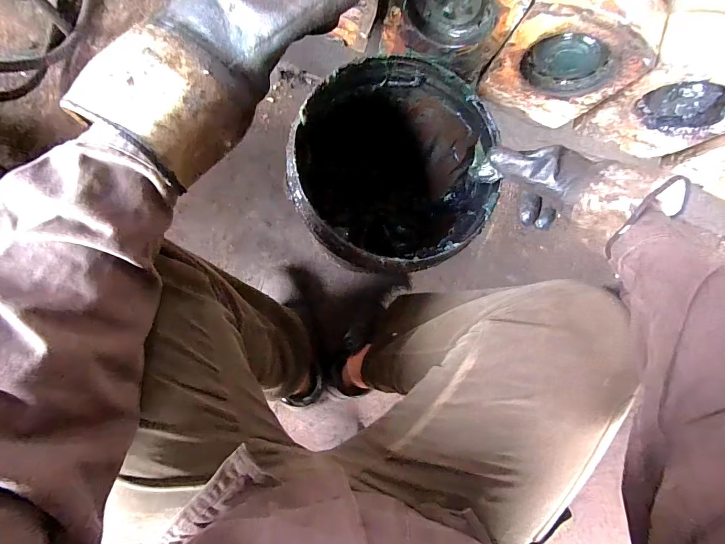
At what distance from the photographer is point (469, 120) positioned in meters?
0.543

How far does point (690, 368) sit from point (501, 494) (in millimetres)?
199

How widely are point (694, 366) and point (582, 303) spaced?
9.2cm

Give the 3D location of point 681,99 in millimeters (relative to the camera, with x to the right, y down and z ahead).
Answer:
(412, -222, 462)

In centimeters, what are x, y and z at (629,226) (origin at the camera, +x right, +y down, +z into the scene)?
(27.6, -4.7, 37.0)

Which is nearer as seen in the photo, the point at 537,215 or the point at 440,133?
the point at 537,215

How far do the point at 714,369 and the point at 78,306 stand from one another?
45.3 cm

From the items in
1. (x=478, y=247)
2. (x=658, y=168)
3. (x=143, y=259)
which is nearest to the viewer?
(x=143, y=259)

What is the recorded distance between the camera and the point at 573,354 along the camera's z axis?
331 millimetres

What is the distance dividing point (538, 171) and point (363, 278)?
44.6cm

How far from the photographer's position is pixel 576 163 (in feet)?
1.383

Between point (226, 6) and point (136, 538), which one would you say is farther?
point (136, 538)

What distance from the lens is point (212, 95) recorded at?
0.234m

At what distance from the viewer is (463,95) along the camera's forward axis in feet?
1.687

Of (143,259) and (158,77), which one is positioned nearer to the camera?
(158,77)

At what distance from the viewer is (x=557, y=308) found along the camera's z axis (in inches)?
13.91

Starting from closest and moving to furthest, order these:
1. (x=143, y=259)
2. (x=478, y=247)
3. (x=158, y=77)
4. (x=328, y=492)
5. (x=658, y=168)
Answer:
(x=158, y=77), (x=143, y=259), (x=328, y=492), (x=658, y=168), (x=478, y=247)

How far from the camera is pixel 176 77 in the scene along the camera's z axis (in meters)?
0.227

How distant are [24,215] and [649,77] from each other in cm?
62.8

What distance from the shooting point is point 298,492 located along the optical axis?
0.327m

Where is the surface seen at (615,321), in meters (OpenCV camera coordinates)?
(0.236, 0.046, 0.334)

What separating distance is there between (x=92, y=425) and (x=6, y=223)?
142 mm

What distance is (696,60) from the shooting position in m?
0.402
